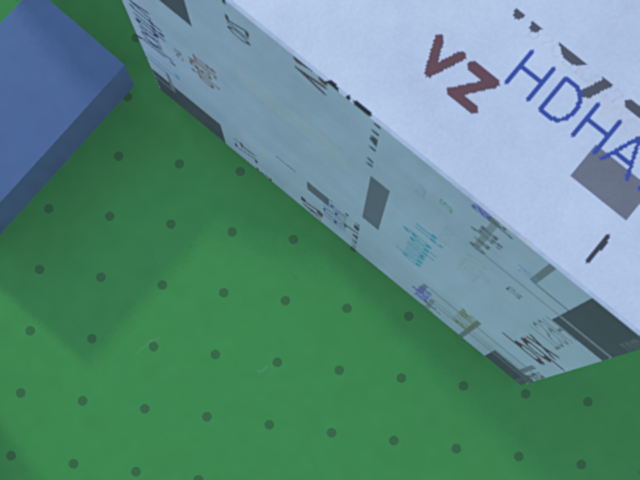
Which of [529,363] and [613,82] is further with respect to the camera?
[529,363]

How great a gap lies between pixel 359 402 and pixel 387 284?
43mm

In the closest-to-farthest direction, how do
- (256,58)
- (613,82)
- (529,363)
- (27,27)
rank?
(613,82) < (256,58) < (529,363) < (27,27)

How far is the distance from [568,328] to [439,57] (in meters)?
0.08

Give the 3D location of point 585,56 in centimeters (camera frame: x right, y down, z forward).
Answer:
(5.8, -4.0, 33.4)

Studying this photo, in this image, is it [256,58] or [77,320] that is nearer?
[256,58]

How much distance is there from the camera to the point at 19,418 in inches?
20.96

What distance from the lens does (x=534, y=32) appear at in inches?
13.17

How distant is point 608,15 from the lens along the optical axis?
13.19 inches

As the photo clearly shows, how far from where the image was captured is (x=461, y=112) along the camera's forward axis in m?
0.33

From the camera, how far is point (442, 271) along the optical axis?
0.44 metres

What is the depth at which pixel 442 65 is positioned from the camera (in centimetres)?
33.3

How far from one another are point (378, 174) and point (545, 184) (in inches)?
2.51

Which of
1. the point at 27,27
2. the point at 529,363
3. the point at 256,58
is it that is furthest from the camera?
the point at 27,27

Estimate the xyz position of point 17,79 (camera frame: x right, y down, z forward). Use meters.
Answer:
(-0.103, -0.055, 0.518)

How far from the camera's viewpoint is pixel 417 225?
0.41 m

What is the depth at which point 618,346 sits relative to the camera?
13.87 inches

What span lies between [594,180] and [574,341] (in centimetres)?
6.9

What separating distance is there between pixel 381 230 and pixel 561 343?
7.8 cm

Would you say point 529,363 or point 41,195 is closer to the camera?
point 529,363

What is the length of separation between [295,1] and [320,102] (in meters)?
0.03

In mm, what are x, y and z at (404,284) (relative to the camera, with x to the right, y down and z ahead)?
(29, 15, 526)

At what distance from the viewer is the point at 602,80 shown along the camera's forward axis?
1.093 feet
